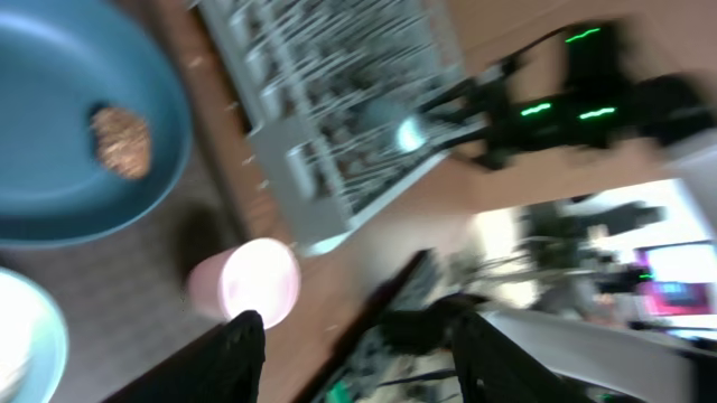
Compute the depth of the spot at (626, 260) in camera coordinates.
(A) 134.4 centimetres
(B) 976.5 centimetres
(C) 504.2 centimetres
(D) 260.3 centimetres
(D)
Guess how far the spot at (213, 383) is from the lens.
(A) 6.3 centimetres
(B) 10.3 centimetres
(A)
Estimate how far from the lens the spot at (607, 55) is.
(A) 23.1 centimetres
(B) 35.7 centimetres
(C) 55.1 centimetres
(B)
Estimate the distance from the camera to the spot at (392, 187).
(A) 60.6 centimetres
(B) 132.8 centimetres
(A)
how far apart the spot at (392, 187) and the spot at (626, 260)
(A) 131.0 centimetres
(B) 190.5 centimetres
(C) 90.1 centimetres
(D) 277.1 centimetres
(D)
How far into the scene is the spot at (298, 262), counting from the camera?
(A) 46.2 centimetres
(B) 24.2 centimetres
(A)
I'd like to know the distance between the spot at (213, 383) and the spot at (587, 341).
(A) 91.1 centimetres
(B) 42.4 centimetres
(C) 195.9 centimetres
(B)
How far off is the spot at (298, 262) from the spot at (607, 55)?
(A) 40.6 centimetres
(B) 23.0 centimetres
(C) 13.0 centimetres
(A)
